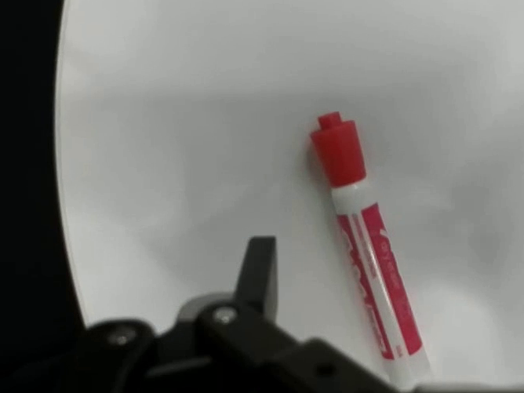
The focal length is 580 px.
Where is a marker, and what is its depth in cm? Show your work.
Location: (336, 139)
Endpoints: (349, 256), (390, 244)
Apparent size = √((390 - 349)² + (256 - 244)²) = 43 px
True size ≈ 1.7 cm
Distance from the camera = focal length × true size / apparent size = 580 × 1.7 / 43 = 22.9 cm
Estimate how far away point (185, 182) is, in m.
0.24
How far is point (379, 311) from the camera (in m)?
0.23
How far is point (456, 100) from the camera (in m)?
0.23
